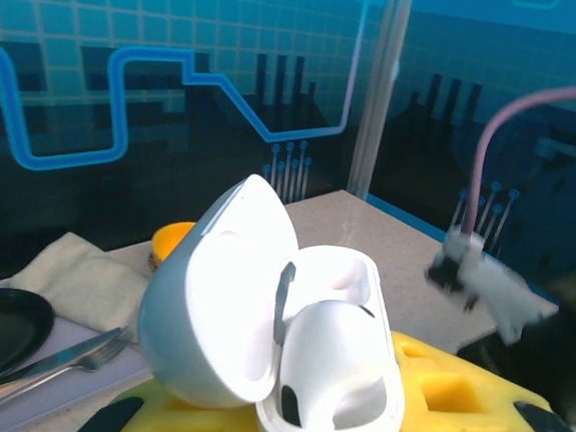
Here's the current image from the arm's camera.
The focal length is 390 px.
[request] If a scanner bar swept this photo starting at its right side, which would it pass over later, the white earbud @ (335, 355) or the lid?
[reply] The lid.
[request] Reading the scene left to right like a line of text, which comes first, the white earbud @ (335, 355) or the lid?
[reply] The lid.
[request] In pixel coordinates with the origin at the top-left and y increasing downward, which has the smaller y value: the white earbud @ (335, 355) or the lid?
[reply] The lid.
